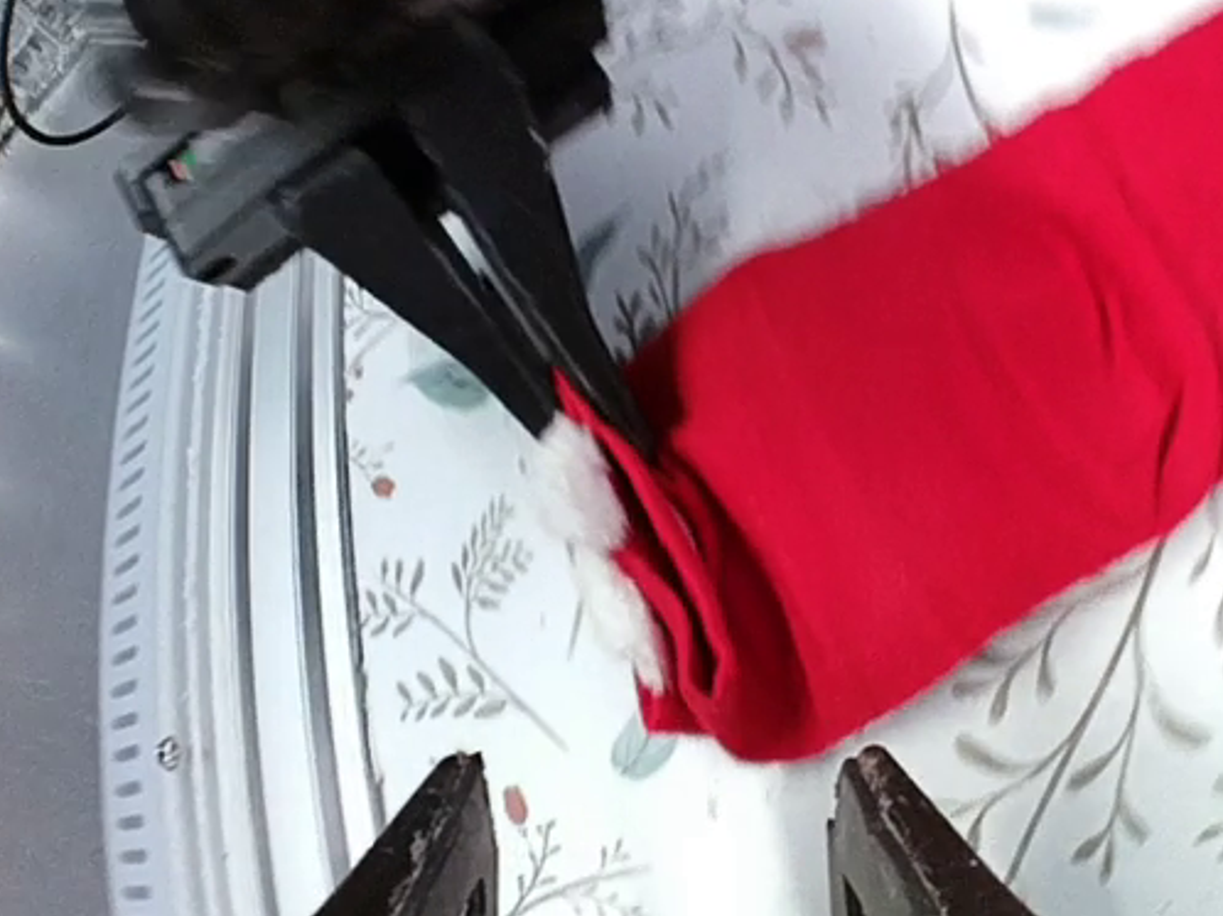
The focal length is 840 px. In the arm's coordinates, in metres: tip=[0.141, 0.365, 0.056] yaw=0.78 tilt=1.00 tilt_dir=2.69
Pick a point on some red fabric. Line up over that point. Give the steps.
Red fabric: at (934, 408)
Going straight down, the gripper lands at: (780, 775)
Gap right in the picture ≈ 0.033 m
Gap up in the picture ≈ 0.057 m
Picture right, in the arm's axes = (cos(yaw), sin(yaw)) = (cos(0.78), sin(0.78)) = (0.711, 0.703)
Picture up, in the arm's axes = (-sin(yaw), cos(yaw)) = (-0.703, 0.711)
Move = gap right × picture right + gap up × picture up = 0.033 × (0.711, 0.703) + 0.057 × (-0.703, 0.711) = (-0.017, 0.064) m
Target = tip + move = (0.141, 0.365) + (-0.017, 0.064) = (0.124, 0.429) m
Distance to move = √((-0.017)² + 0.064²) = 0.066 m
Already lined up (within 0.02 m)? 0.066 ≥ 0.02, so no
